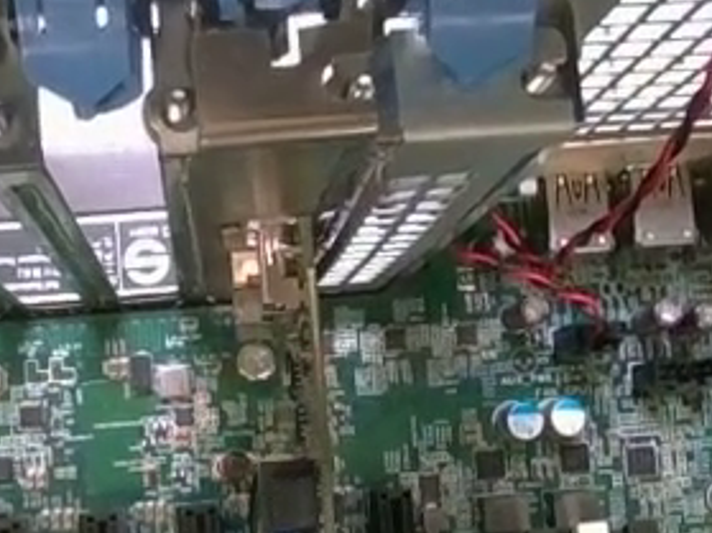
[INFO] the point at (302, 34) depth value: 4.6 in.
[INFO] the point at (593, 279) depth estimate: 9.0 in.
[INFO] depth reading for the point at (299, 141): 4.6 in.
